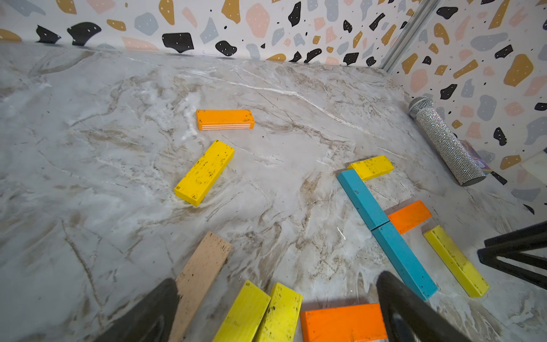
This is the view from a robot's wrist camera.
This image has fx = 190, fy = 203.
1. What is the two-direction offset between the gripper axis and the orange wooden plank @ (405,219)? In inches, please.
It's 7.9 inches to the right and 3.6 inches down in the gripper's frame.
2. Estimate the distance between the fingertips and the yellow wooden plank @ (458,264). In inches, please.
Distance is 12.6 inches.
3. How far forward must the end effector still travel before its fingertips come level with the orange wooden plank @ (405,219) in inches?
Looks like 6.5 inches.
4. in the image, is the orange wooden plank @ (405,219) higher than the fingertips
Yes.
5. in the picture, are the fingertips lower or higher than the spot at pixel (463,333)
In the picture, the fingertips appear higher than the spot at pixel (463,333).
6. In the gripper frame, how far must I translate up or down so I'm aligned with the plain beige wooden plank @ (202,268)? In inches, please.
It's 2.6 inches down.
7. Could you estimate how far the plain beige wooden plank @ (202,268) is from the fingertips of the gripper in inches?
I'd put it at 4.4 inches.
